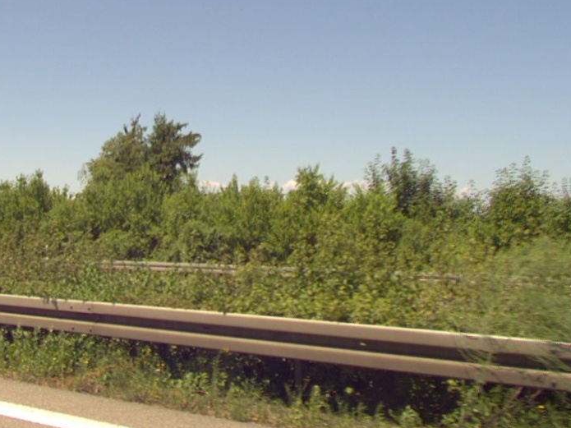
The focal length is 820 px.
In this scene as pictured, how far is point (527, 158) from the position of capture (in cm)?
3346

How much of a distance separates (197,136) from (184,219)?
22.1m

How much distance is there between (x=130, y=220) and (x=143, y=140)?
21.8 meters

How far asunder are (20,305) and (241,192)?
1170 inches

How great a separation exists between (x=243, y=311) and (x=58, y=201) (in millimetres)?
36283

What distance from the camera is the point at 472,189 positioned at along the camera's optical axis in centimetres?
3480

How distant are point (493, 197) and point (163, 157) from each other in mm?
28585

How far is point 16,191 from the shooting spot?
41.5 meters

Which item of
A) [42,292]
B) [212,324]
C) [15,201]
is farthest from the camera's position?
[15,201]

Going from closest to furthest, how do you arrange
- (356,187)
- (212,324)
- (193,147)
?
(212,324) < (356,187) < (193,147)

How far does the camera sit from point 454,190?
3497cm

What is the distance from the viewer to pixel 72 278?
9.33 m

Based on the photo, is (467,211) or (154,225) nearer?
(467,211)

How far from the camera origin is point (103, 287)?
351 inches

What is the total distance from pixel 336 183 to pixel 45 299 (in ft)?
96.2

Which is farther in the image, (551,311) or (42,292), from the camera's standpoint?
(42,292)

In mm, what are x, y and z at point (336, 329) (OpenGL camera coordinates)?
(335, -812, -6190)

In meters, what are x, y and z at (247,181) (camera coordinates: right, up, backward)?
(-1.64, 1.30, -35.06)

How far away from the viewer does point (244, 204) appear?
35582mm

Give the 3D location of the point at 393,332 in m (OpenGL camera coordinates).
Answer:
(0.70, -0.79, -6.00)

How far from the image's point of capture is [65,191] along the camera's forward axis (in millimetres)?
42683

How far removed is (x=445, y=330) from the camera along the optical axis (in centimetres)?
587

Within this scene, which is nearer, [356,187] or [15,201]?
[356,187]
